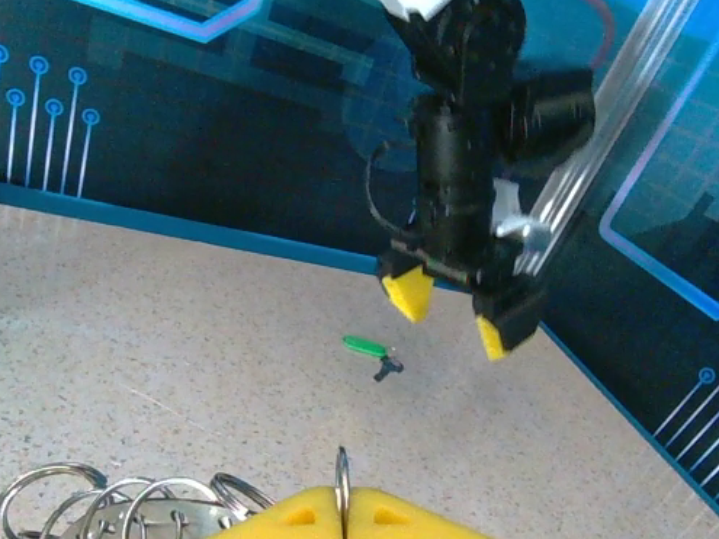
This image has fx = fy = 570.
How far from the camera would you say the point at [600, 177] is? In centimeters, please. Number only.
83.4
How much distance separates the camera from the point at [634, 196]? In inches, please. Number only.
30.6
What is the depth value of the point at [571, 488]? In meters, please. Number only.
0.504
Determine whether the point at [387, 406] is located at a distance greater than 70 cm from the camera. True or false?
false
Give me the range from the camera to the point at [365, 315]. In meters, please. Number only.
0.644
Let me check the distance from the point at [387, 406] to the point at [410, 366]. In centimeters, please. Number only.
8.2
